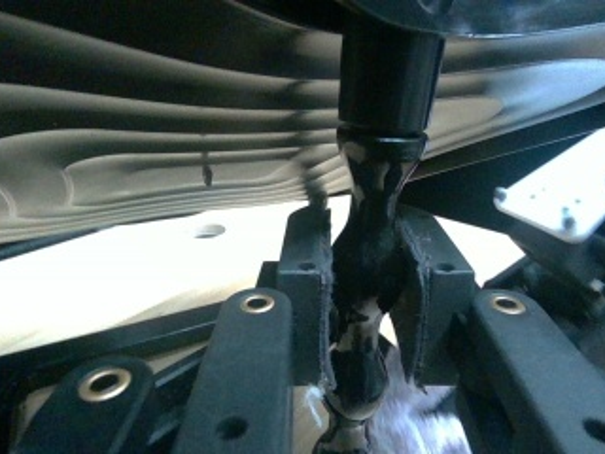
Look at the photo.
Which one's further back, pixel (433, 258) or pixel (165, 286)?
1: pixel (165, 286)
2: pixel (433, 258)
1
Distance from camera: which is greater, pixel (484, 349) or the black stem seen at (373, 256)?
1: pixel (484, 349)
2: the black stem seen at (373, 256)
2
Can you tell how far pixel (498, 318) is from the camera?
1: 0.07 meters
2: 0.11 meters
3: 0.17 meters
1
